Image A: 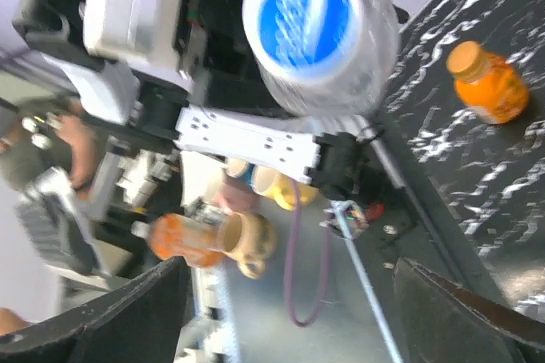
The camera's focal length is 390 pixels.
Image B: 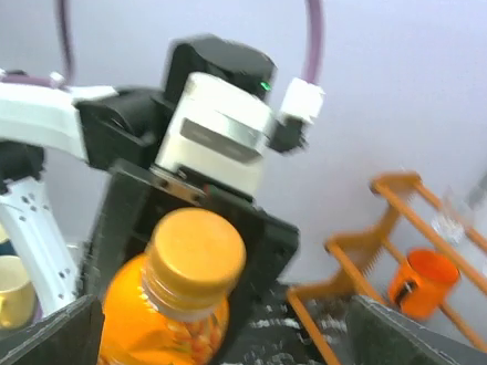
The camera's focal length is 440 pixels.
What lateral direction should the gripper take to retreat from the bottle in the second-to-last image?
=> Left
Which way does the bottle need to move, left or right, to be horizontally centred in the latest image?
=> Right
